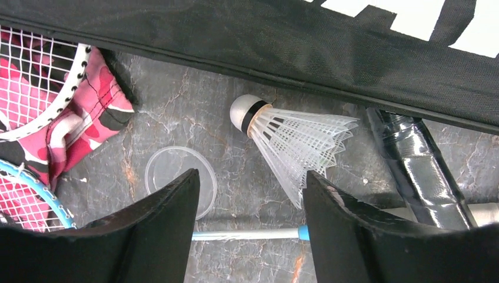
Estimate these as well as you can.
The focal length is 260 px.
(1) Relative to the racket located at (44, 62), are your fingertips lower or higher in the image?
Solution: Lower
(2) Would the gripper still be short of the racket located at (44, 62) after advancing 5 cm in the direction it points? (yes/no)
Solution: Yes
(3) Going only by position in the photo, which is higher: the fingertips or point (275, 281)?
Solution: The fingertips
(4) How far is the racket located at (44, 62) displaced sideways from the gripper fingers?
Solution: 15 cm to the left
